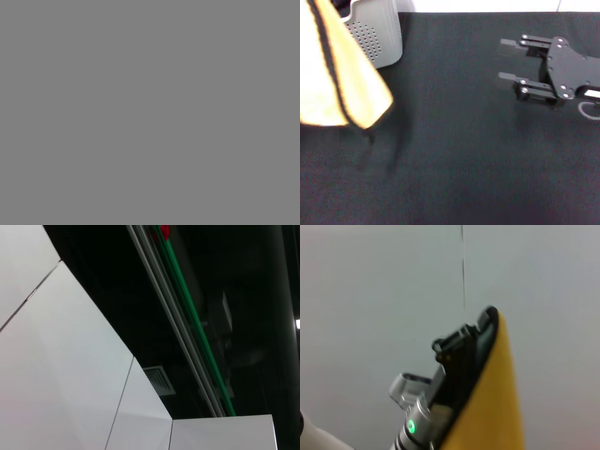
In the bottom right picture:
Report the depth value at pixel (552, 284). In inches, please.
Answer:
approx. 31.3 in
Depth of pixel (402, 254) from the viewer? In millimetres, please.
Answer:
approx. 752 mm
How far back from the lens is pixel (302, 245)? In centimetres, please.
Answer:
approx. 72.5 cm
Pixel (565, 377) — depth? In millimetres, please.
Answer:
approx. 760 mm
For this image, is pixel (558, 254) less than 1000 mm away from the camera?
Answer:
yes
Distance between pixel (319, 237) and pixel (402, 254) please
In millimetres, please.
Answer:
approx. 169 mm
